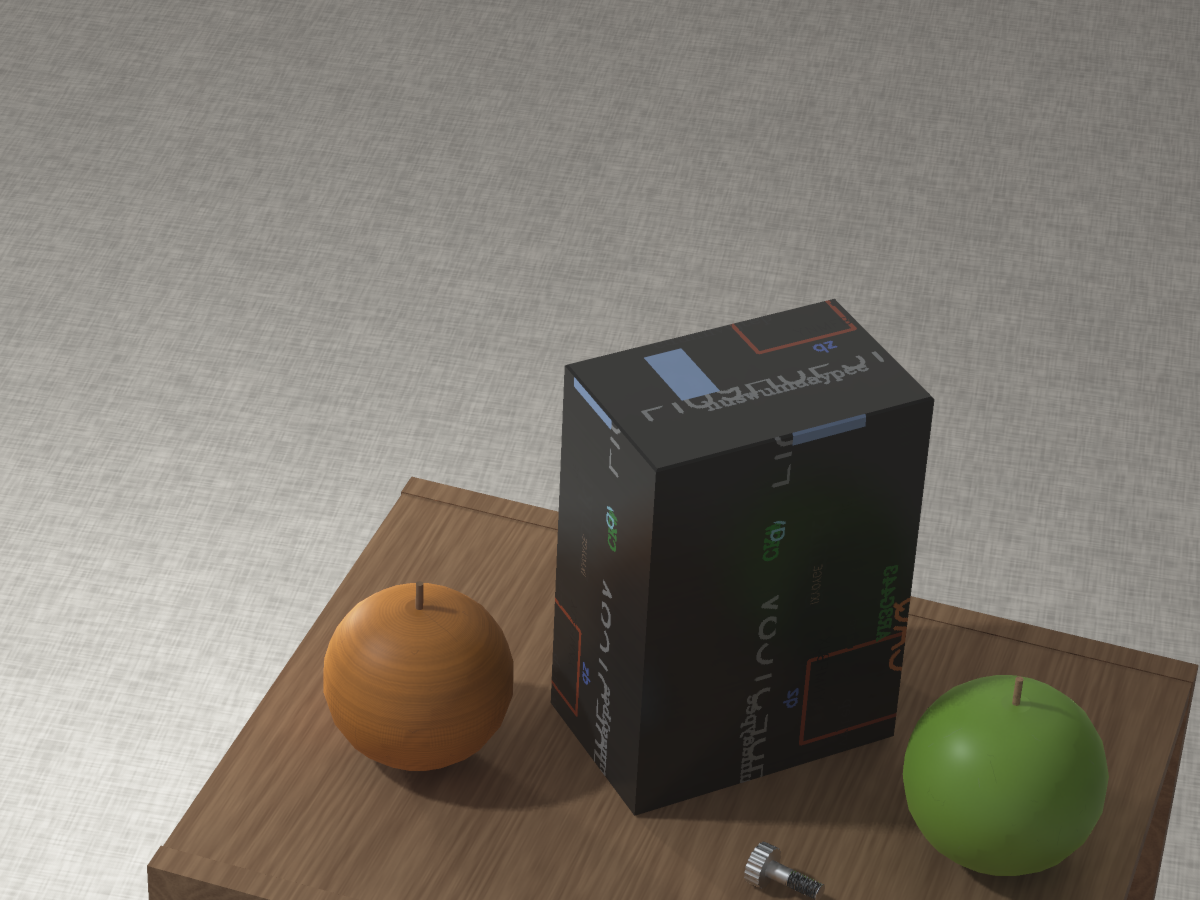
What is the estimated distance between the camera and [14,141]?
2.435m

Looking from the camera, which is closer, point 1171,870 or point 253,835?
point 253,835

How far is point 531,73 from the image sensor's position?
8.368ft

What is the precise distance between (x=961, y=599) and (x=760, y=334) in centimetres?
97.6

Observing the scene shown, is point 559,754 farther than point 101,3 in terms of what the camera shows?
No

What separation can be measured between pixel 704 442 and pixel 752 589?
6.2 centimetres

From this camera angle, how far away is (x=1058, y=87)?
2566 millimetres

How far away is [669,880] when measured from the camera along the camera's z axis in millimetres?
1076

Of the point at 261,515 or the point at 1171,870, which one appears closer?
the point at 1171,870

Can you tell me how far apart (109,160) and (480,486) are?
1.580 ft

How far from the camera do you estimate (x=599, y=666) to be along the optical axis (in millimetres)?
1096

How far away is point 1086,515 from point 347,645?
43.08 inches

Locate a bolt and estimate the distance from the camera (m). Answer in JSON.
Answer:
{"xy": [772, 869], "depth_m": 1.068}

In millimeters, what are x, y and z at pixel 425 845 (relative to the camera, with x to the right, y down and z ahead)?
(-57, 130, 1084)

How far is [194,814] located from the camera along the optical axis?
43.00 inches

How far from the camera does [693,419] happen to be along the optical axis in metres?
1.040

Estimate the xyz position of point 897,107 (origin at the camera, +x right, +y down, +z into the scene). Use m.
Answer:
(0.228, -0.263, 2.530)

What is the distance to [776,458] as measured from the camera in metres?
1.038
